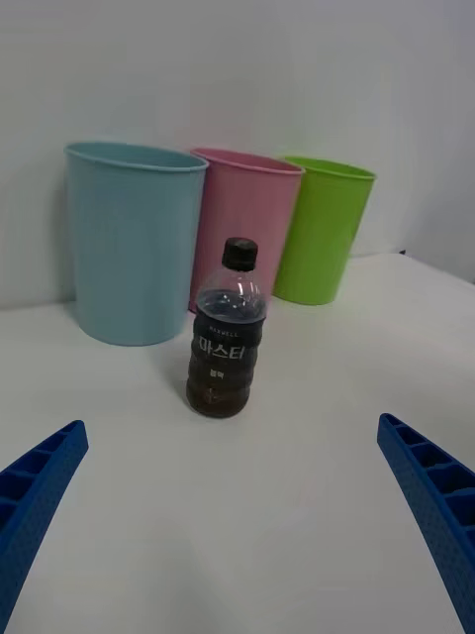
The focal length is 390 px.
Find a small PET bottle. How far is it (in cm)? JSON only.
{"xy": [228, 332], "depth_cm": 35.3}
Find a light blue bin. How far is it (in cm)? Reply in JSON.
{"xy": [132, 240], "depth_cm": 43.1}
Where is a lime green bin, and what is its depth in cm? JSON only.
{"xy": [323, 230], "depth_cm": 62.0}
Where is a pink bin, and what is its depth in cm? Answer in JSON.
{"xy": [244, 220], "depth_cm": 51.4}
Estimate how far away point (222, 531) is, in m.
0.292
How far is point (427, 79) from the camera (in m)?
0.789
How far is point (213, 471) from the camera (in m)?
0.343
